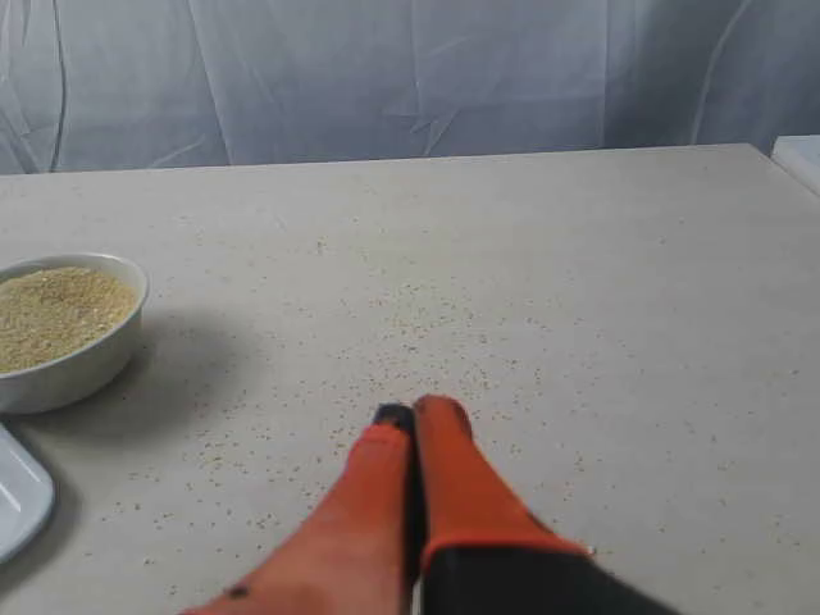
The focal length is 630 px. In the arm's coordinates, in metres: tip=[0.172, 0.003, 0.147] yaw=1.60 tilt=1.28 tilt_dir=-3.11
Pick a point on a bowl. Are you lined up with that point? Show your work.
Bowl: at (77, 360)
Where the gripper would land if lowered straight down: below the picture
Error right in the picture ~ -0.180 m
Error up in the picture ~ 0.175 m
Picture right, in the arm's axes = (cos(yaw), sin(yaw)) = (cos(1.60), sin(1.60)) = (-0.029, 1.000)
Picture up, in the arm's axes = (-sin(yaw), cos(yaw)) = (-1.000, -0.029)
Move = error right * picture right + error up * picture up = -0.180 * (-0.029, 1.000) + 0.175 * (-1.000, -0.029) = (-0.170, -0.185) m
New position = tip + move = (0.172, 0.003) + (-0.170, -0.185) = (0.002, -0.182) m
Length of the move = sqrt((-0.170)**2 + (-0.185)**2) = 0.251 m
Lined up (within 0.02 m)? 0.251 >= 0.02, so no
